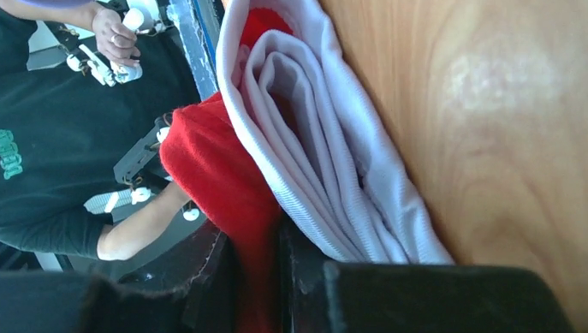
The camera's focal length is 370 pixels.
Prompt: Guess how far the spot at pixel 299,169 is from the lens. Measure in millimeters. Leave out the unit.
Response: 111

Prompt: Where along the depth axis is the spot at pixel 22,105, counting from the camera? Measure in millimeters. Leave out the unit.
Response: 758

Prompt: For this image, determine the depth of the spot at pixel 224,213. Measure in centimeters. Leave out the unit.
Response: 10.5

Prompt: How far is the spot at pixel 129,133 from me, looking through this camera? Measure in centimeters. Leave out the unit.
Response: 85.2

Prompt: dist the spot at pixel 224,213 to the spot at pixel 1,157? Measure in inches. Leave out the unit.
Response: 35.1

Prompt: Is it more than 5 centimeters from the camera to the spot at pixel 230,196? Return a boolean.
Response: true

